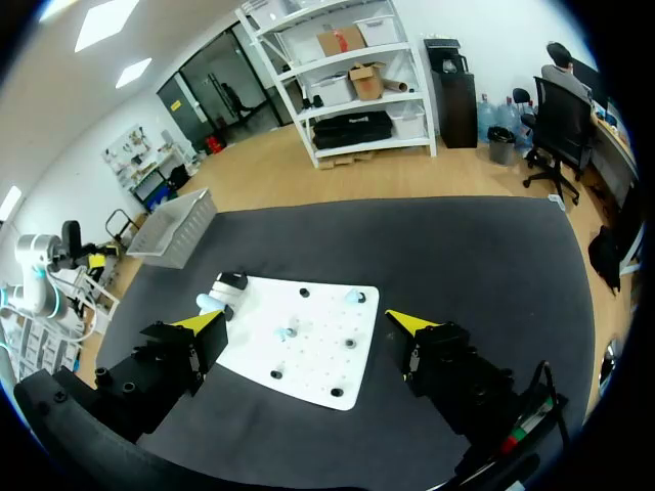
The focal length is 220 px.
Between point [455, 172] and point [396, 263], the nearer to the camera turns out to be point [396, 263].
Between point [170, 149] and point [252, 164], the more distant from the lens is point [170, 149].
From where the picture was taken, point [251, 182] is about 7.9 ft away.
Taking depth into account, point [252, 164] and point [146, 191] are 6.6 ft apart.
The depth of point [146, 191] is 9.3 ft.
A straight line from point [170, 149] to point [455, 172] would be 15.5 ft long.
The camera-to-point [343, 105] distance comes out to 4.9 ft.
